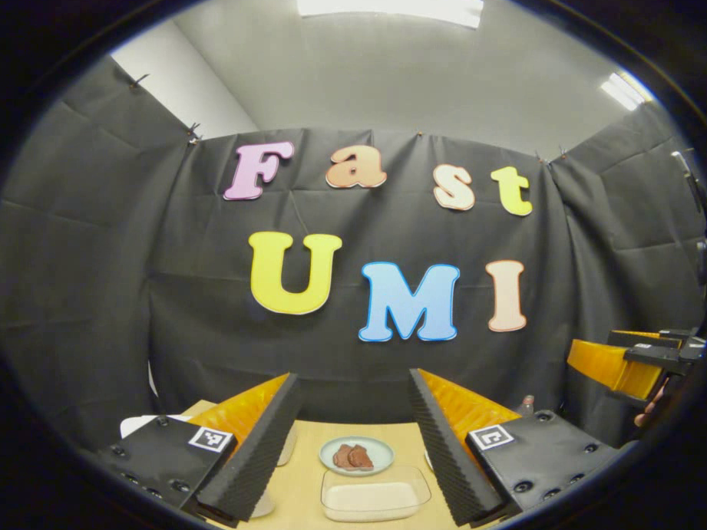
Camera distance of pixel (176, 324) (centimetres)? 80.3 cm.
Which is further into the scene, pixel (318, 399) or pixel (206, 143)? Pixel (206, 143).
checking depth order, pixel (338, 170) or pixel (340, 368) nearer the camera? Pixel (340, 368).
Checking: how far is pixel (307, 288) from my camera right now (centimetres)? 86.3 cm.
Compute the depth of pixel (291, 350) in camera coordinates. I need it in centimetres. 81.5 cm.
